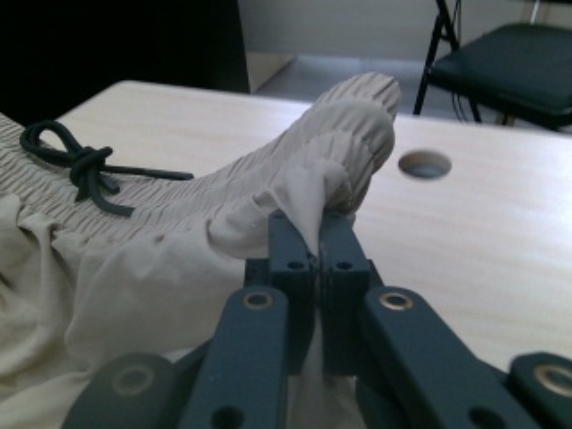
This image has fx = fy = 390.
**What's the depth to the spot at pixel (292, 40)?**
roughly 1.62 meters

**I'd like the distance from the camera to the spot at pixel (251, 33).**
roughly 1.68 meters

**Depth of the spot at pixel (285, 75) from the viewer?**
roughly 1.95 meters

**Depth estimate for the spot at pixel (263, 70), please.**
roughly 1.91 meters

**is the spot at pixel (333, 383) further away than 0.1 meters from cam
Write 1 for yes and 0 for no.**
0

